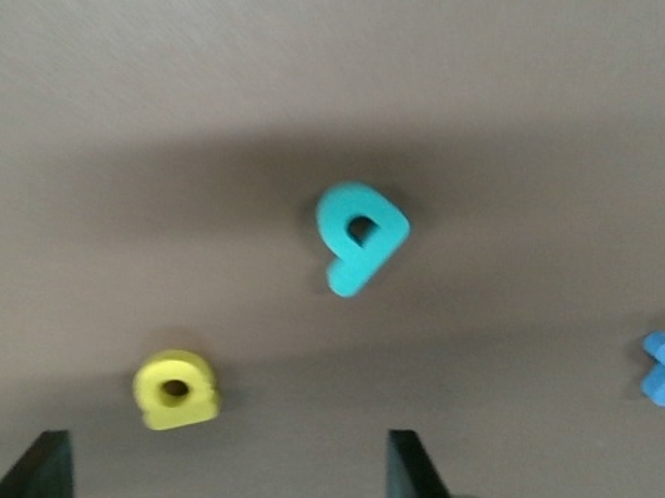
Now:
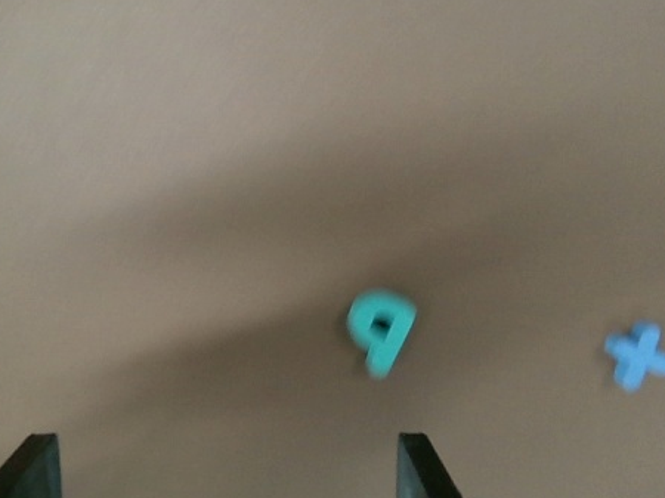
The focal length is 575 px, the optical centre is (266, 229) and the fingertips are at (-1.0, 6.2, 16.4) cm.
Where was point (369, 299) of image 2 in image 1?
[348, 194]
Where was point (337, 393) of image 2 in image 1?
[287, 301]
